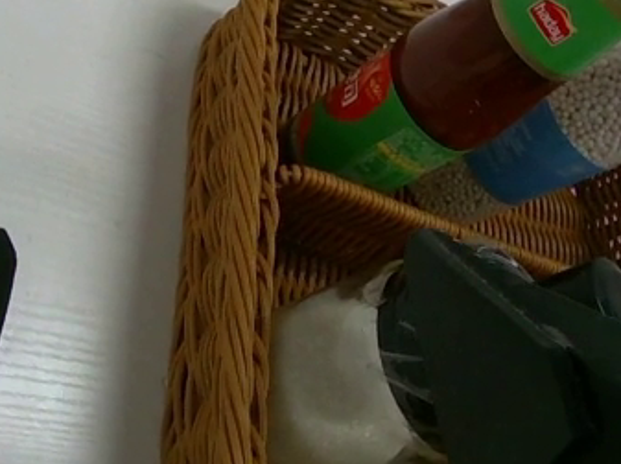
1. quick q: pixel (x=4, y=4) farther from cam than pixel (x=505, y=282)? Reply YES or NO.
YES.
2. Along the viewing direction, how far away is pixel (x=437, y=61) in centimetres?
Depth: 25.8cm.
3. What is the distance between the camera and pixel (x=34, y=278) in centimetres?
Close to 25.1cm.
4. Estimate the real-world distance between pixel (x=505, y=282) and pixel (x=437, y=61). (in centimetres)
It comes to 16.3cm.
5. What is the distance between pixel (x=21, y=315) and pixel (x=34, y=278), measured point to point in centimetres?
Around 1.4cm, point to point.
